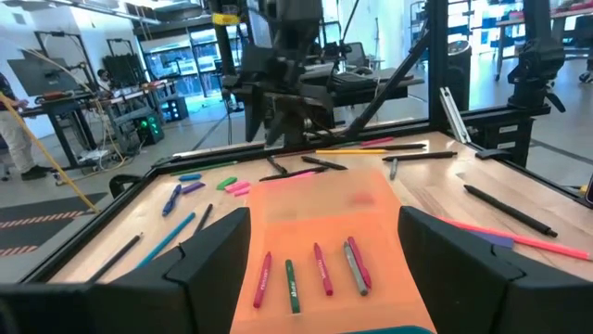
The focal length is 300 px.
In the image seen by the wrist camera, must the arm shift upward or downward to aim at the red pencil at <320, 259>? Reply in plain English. Go down.
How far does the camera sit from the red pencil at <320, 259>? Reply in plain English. Depth: 36.3 cm.
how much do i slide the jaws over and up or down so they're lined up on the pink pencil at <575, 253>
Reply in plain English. Shift it 27.7 cm to the right and 13.2 cm down.
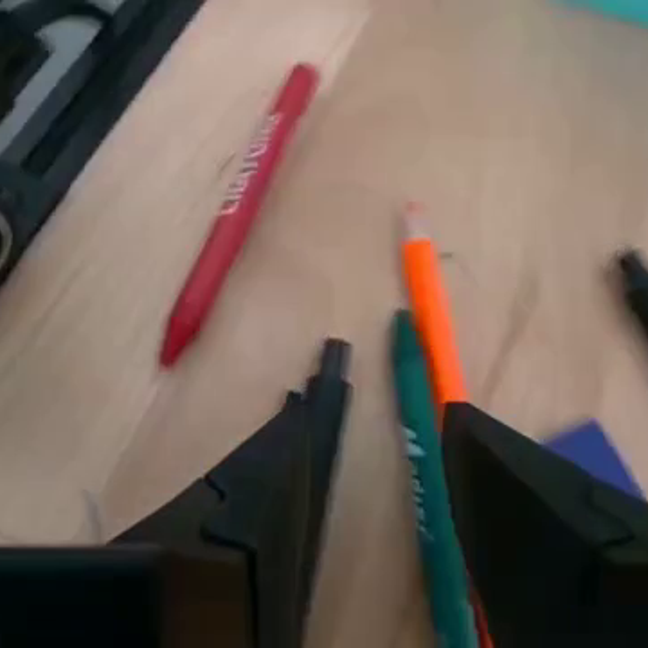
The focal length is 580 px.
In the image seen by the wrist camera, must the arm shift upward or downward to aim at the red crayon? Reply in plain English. Go up.
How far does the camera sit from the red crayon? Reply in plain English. Depth: 13.6 cm.
